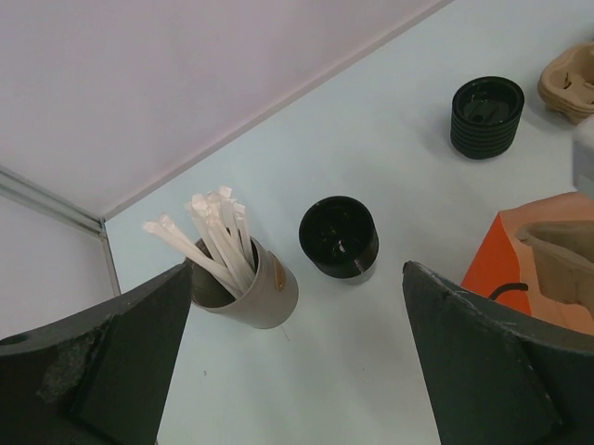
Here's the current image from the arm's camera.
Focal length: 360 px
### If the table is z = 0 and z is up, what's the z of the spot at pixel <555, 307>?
25.6 cm

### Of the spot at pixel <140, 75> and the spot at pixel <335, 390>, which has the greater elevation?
the spot at pixel <140, 75>

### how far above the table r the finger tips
38.8 cm

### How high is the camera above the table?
52.5 cm

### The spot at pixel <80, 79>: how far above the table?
23.9 cm

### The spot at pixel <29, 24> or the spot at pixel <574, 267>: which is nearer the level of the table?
the spot at pixel <574, 267>

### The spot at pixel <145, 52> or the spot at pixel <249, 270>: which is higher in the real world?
the spot at pixel <145, 52>

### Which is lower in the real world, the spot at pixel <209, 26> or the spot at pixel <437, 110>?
the spot at pixel <437, 110>

